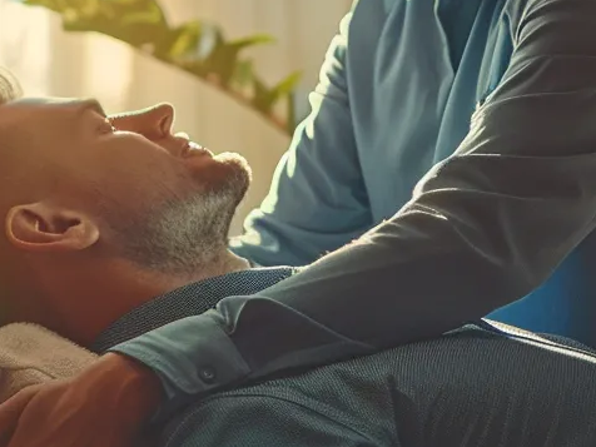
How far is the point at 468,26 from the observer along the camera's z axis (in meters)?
1.80

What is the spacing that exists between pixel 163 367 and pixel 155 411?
3cm

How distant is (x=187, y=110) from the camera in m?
4.10

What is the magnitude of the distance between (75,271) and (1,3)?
2543mm

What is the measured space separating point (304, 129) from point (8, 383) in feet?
2.66

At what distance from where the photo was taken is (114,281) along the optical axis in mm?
1453

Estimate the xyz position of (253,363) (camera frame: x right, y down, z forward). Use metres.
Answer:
(-0.03, 0.10, 1.23)

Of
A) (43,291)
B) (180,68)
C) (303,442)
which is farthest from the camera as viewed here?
(180,68)

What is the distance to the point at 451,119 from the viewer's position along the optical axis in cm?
177

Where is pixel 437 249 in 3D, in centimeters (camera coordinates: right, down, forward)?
(10, 2, 128)

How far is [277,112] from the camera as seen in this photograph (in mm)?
4061

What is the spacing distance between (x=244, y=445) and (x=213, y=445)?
0.07 ft

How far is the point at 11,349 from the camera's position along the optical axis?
4.25 feet

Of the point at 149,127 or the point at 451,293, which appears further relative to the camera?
the point at 149,127

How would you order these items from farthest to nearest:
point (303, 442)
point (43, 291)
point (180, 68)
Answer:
point (180, 68) → point (43, 291) → point (303, 442)

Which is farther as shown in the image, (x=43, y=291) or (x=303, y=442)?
(x=43, y=291)

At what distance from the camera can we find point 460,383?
127 centimetres

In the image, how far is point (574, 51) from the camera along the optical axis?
58.1 inches

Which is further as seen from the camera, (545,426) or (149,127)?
(149,127)

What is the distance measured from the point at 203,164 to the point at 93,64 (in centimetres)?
250

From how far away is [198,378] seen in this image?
1.21m

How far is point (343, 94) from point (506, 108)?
59cm

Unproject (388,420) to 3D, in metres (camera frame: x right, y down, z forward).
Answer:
(0.06, 0.13, 1.24)
